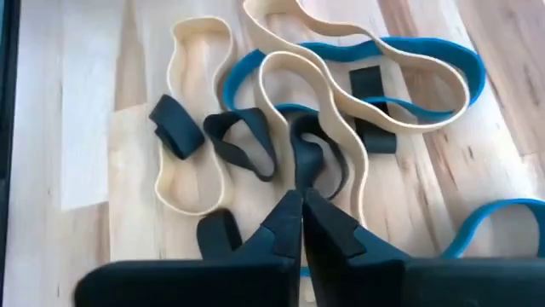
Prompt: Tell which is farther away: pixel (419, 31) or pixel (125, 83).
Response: Pixel (125, 83).

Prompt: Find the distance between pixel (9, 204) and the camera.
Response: I'd estimate 22.0 cm.

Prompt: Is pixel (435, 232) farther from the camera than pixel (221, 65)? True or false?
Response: false

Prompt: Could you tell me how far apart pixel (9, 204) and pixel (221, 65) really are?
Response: 20.7 cm or so.

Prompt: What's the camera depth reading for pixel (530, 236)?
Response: Roughly 14.1 cm.

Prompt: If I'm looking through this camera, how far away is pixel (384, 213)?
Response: Looks like 15.9 cm.

